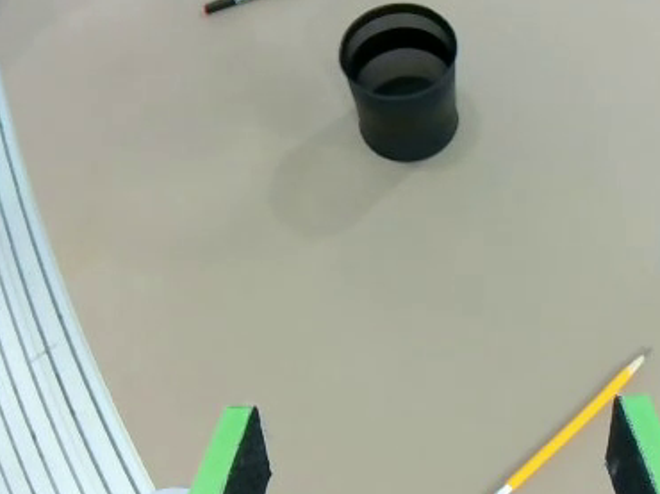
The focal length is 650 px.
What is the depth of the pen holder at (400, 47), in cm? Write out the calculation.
Real span ≈ 12.2 cm
Edges: (396, 4), (400, 161)
Apparent span = √((400 − 396)² + (161 − 4)²) = 157 px
Depth = focal length × real span / apparent span = 650 × 12.2 / 157 = 50.5 cm
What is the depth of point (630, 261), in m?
0.48
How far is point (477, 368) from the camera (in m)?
0.46
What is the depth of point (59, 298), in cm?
63.2
